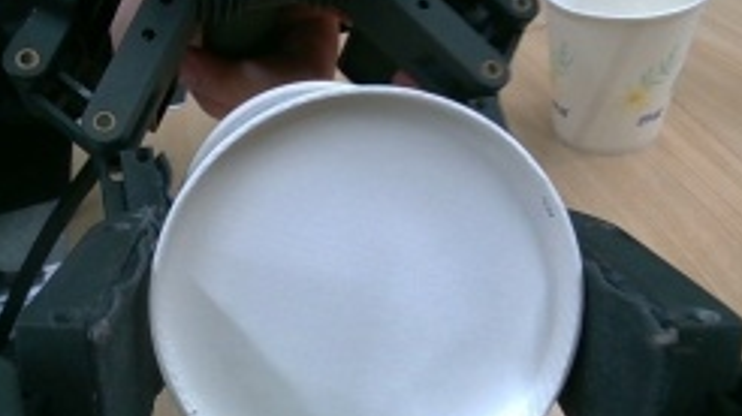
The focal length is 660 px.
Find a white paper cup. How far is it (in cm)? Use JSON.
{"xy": [363, 287], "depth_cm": 8.4}
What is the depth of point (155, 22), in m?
0.154
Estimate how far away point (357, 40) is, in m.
0.176
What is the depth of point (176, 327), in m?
0.083
